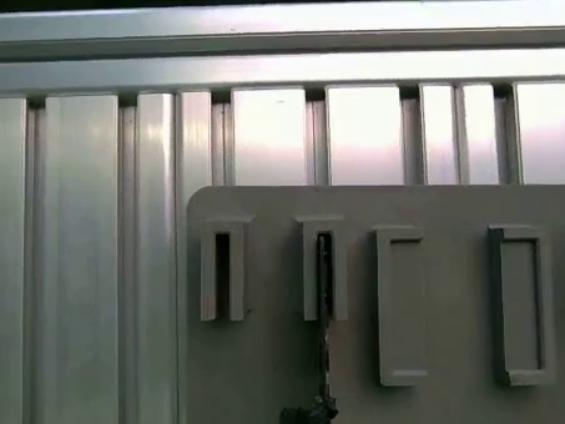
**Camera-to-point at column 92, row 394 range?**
approximately 0.196 metres

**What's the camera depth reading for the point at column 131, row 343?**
approximately 0.197 metres

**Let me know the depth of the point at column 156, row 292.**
approximately 0.198 metres

